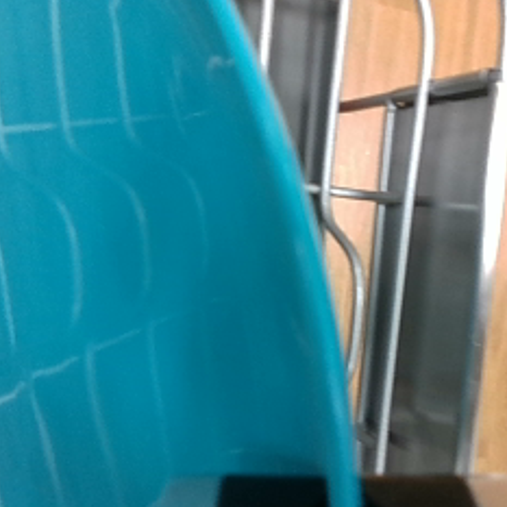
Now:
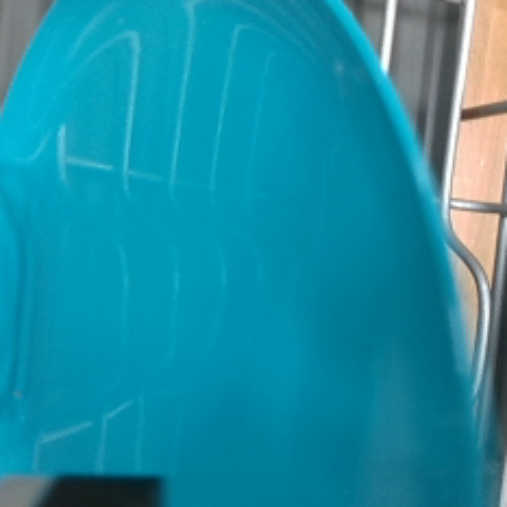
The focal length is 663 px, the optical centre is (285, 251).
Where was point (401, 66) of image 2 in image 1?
[284, 59]
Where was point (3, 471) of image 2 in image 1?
out of view
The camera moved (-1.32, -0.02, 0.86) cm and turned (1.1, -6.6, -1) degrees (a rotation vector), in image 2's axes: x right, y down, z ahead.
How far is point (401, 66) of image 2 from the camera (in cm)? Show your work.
Match in image 1: (284, 59)
Lens distortion: small
With the camera's turn undone = (284, 59) rotated by (-1.1, 6.6, 1) degrees = (364, 72)
Disparity in x = 364 - 401 = -37 px
Pixels from centre = 364 - 285 = 79 px
Depth = (focal length * move right - pixels from centre * move ahead) / disparity = (663 * (-1.32) - 79 * 0.86) / (-37) = (-875.16 - 67.94) / (-37) = -943.1 / (-37) = 25.5 cm
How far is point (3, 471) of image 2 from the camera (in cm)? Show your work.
Match in image 1: out of view, so can't triangulate
Estimated depth ≈ 19.2 cm
